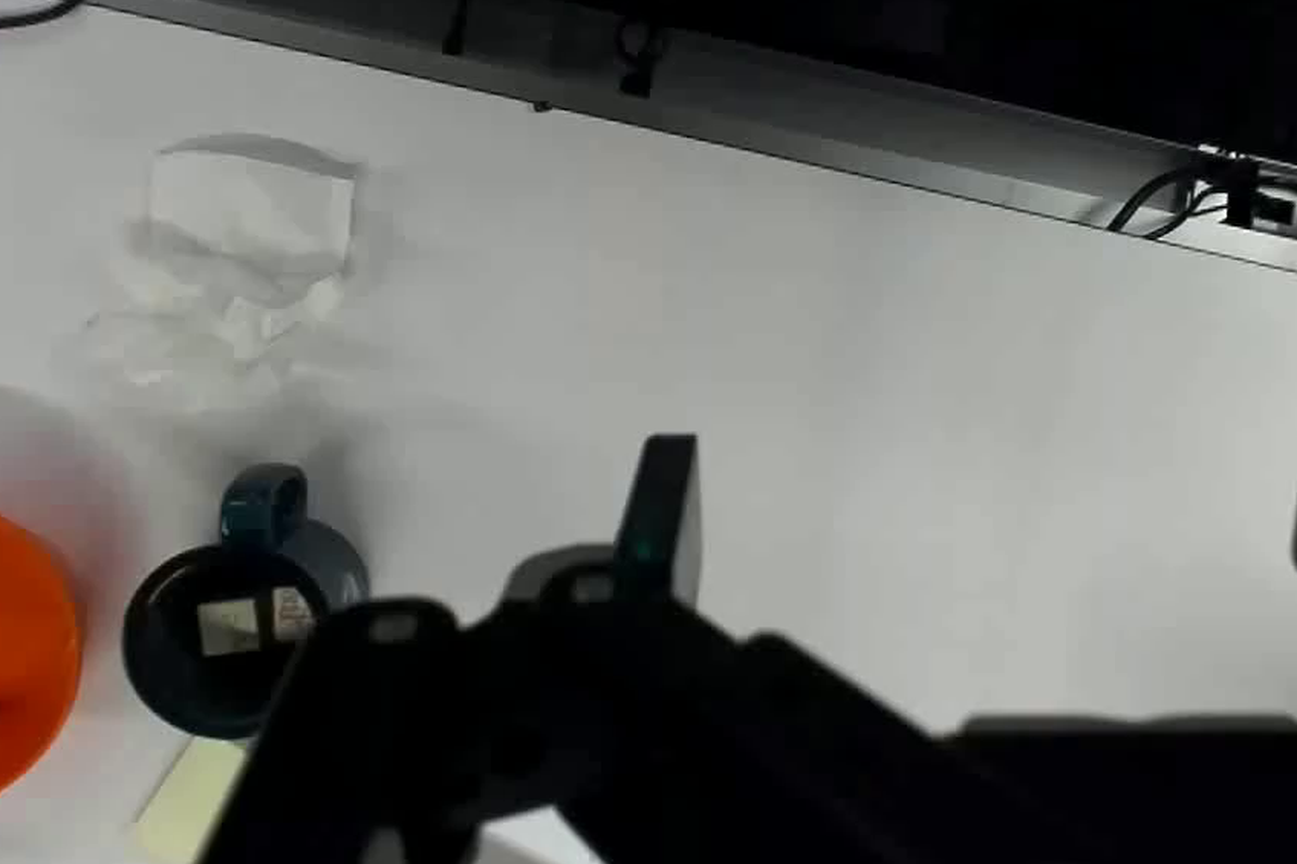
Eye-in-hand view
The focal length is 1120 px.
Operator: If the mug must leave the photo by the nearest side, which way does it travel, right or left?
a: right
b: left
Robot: b: left
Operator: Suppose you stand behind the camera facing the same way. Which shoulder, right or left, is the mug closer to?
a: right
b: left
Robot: b: left
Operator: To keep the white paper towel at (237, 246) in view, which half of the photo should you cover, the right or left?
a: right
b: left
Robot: a: right
